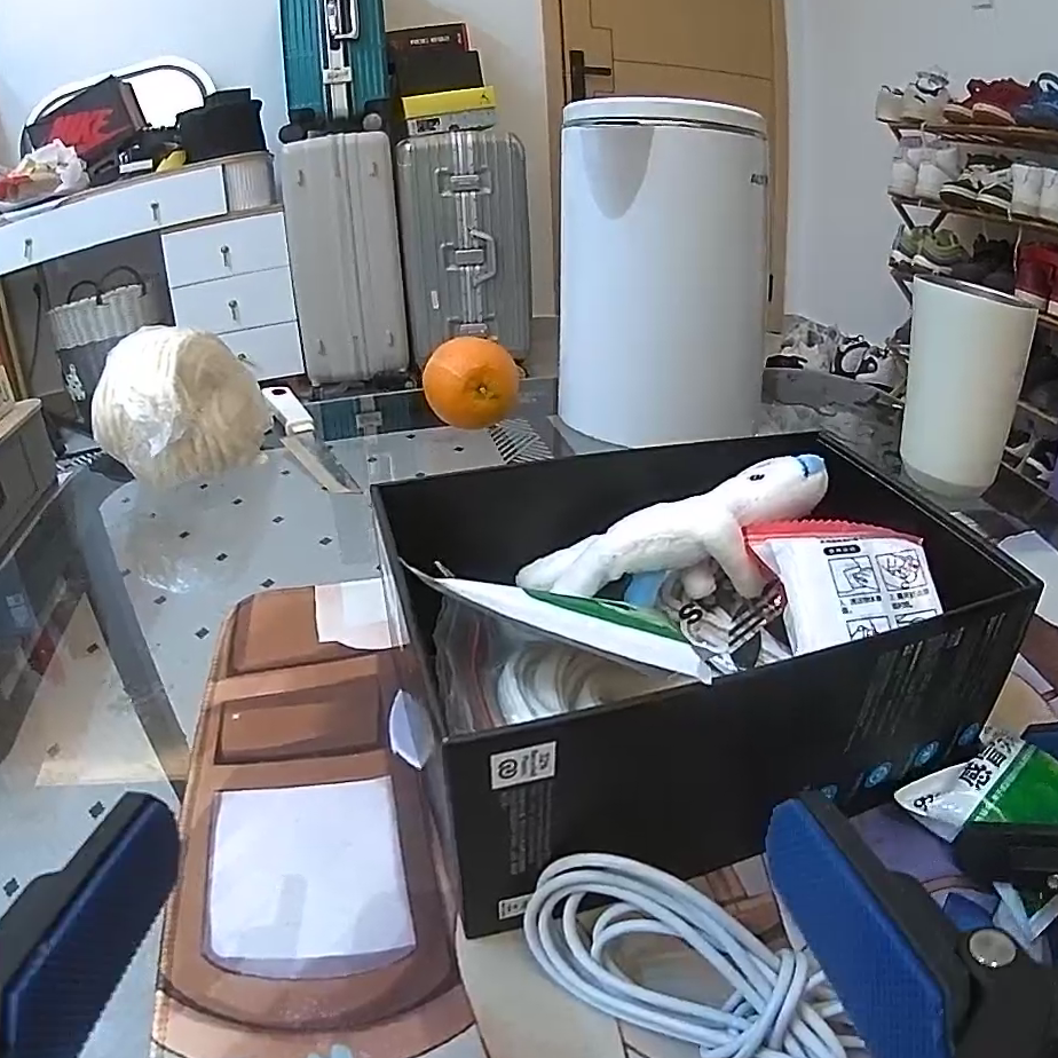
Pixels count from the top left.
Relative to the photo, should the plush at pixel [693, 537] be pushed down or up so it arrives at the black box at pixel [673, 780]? down
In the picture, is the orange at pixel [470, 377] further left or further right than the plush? left
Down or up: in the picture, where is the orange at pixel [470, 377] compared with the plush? up
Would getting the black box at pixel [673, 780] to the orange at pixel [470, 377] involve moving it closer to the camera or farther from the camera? farther
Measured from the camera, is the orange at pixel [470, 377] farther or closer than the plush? farther
